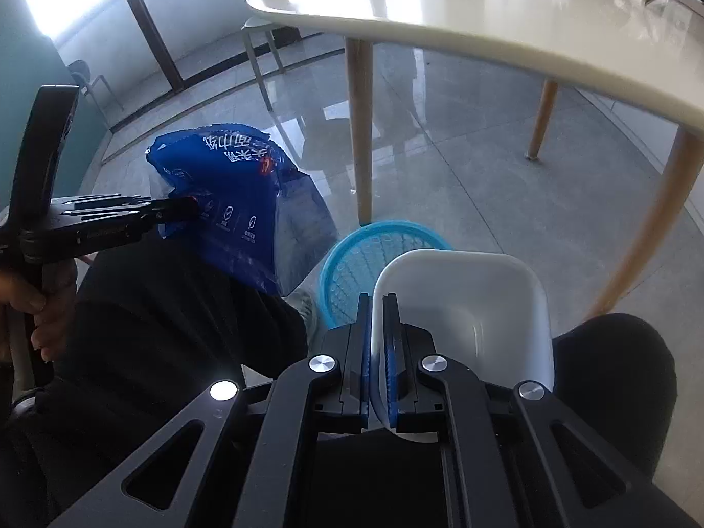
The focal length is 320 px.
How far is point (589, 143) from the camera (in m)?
1.006
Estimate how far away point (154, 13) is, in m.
1.667
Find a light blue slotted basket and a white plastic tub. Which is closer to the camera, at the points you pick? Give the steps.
Light blue slotted basket: pixel (356, 261), depth: about 68.0 cm
White plastic tub: pixel (480, 305), depth: about 14.1 cm
Compare the depths: 14.1 < 68.0
Closer to the camera: white plastic tub
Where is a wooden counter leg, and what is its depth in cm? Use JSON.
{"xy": [358, 52], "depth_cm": 46.2}
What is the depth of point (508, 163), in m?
1.000
